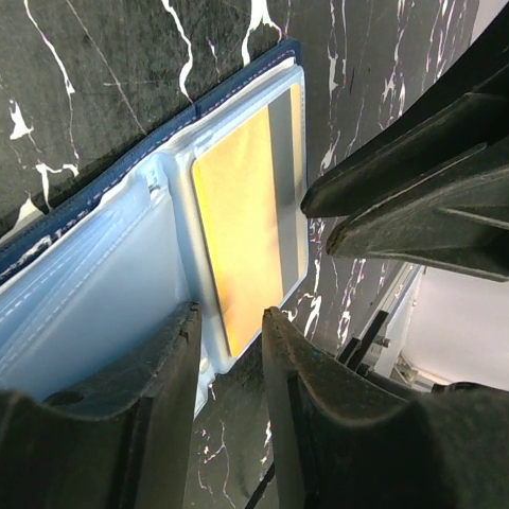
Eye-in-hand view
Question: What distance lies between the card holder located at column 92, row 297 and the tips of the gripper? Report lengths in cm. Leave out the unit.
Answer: 5

